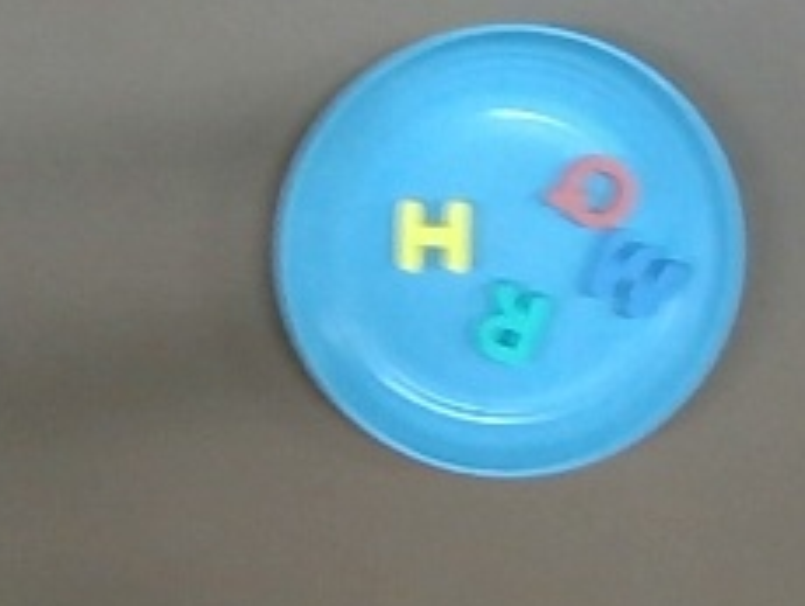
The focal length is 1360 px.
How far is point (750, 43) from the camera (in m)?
0.59
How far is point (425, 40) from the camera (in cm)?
58.8
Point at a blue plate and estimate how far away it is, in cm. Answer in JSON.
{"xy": [376, 362], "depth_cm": 59.7}
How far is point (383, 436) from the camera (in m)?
0.59
